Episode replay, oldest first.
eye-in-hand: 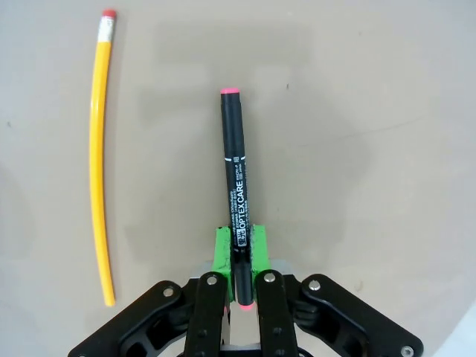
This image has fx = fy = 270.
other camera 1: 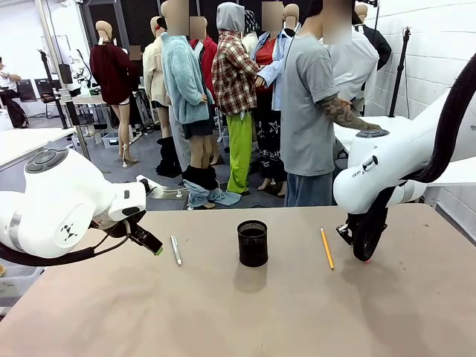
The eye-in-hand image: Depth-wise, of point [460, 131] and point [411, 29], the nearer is point [411, 29].
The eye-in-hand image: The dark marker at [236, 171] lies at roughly 12.9 cm from the camera.
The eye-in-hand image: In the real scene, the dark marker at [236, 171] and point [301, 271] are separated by 8.8 cm, point to point.
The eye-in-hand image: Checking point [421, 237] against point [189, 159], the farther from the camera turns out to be point [421, 237].
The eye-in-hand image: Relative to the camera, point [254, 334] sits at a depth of 19.3 cm.
